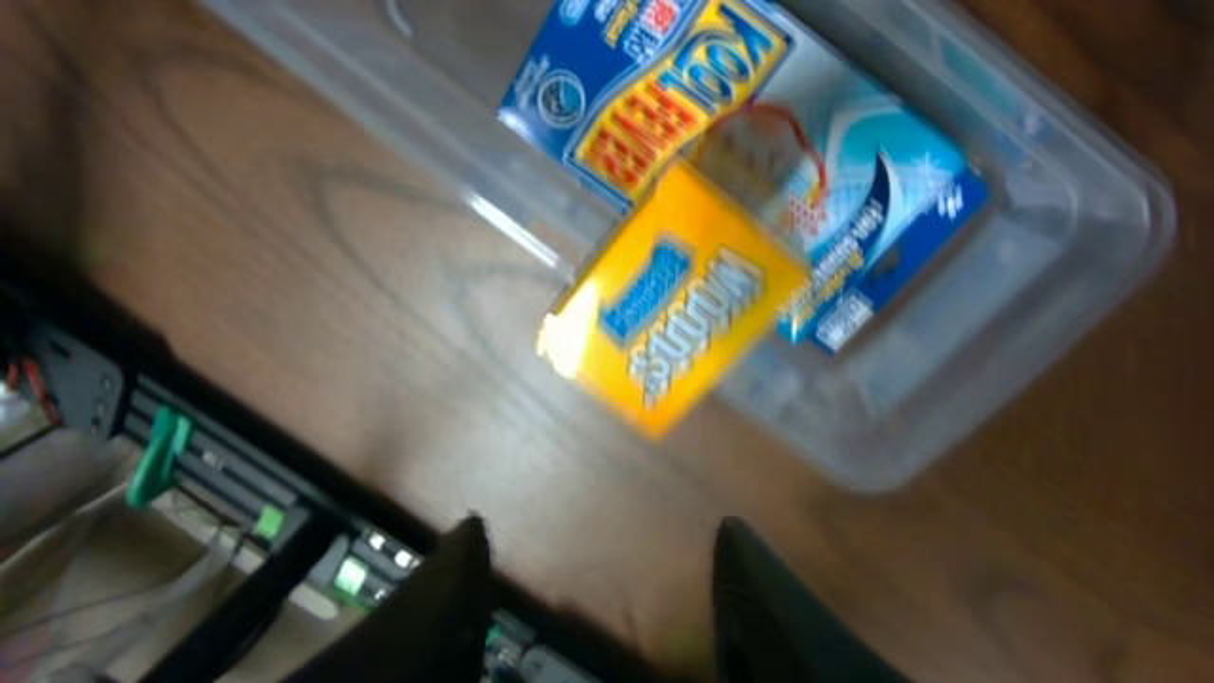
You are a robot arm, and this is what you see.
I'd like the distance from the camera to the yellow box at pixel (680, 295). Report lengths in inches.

5.4 in

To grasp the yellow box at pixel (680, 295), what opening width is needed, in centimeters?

5.4 cm

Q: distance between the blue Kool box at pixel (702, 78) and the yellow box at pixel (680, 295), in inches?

5.8 in

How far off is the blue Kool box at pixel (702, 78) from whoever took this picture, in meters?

0.248 m

